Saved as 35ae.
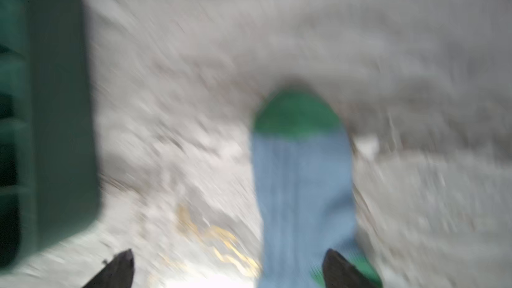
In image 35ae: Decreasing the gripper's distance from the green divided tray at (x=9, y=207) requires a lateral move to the left.
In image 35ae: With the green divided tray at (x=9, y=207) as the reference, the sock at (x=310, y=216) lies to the right in the picture.
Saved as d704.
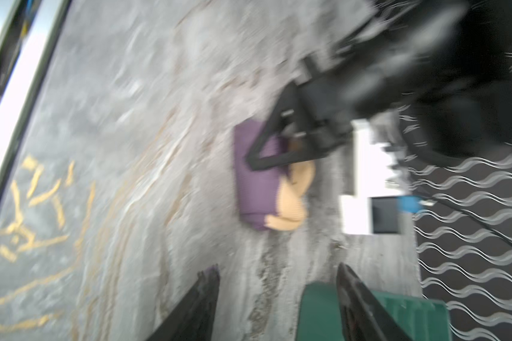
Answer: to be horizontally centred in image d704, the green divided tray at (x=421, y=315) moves left.
